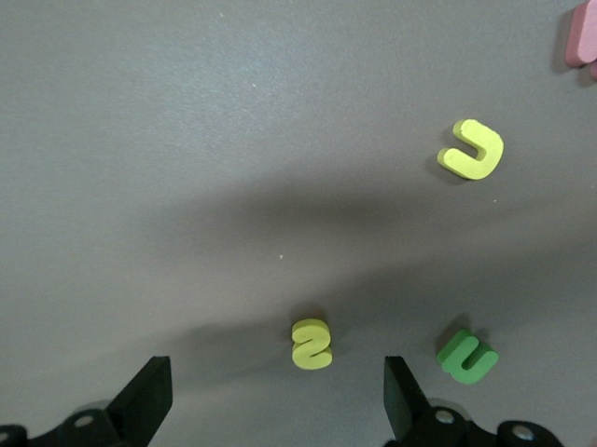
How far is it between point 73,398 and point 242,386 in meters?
0.089

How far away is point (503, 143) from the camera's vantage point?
6.65 inches

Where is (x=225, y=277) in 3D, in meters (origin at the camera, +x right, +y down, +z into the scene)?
(-0.037, 0.025, 0.178)

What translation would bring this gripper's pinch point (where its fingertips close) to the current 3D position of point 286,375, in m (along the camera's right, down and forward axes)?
(0.003, 0.016, 0.026)

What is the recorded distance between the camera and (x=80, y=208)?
16.9 centimetres

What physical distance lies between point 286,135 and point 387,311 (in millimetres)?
101

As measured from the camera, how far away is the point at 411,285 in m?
0.183

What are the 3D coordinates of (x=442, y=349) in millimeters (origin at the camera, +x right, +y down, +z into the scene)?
(75, 65, 191)

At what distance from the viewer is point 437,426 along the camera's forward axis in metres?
0.100

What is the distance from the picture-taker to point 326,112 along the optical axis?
16.3cm

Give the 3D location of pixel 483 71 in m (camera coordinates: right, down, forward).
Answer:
(0.082, -0.071, 0.162)

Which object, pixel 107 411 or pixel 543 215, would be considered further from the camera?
pixel 543 215

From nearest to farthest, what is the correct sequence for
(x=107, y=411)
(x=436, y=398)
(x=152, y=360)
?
(x=107, y=411), (x=152, y=360), (x=436, y=398)

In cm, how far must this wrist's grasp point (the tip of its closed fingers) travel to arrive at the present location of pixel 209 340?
4.2

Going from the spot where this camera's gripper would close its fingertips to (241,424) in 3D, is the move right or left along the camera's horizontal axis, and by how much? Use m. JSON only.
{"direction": "left", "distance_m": 0.023}

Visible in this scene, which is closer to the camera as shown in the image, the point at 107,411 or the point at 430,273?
the point at 107,411

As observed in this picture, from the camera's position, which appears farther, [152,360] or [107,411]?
[152,360]

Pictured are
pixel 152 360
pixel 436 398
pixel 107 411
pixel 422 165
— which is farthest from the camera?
pixel 436 398

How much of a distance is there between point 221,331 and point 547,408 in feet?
0.611

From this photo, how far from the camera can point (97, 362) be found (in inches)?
7.29

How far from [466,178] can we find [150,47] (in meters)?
0.155

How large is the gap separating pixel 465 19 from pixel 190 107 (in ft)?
0.418

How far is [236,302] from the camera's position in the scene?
181mm

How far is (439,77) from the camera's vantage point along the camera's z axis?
0.530 ft

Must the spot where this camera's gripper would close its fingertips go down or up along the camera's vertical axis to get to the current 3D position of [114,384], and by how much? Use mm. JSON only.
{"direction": "down", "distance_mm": 20}

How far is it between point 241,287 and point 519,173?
0.478 ft

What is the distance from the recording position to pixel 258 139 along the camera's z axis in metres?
0.165
